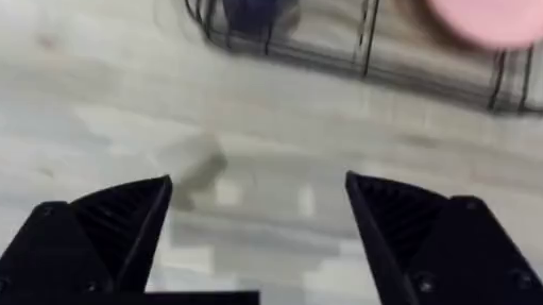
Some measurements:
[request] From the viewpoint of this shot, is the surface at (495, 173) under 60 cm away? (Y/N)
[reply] Y
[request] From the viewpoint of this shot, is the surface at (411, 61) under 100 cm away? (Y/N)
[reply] Y
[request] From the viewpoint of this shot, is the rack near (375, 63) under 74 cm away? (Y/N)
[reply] Y
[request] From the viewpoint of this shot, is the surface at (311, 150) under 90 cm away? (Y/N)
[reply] Y
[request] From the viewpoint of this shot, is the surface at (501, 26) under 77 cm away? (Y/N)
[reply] Y
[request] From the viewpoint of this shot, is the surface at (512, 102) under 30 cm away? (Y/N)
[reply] N
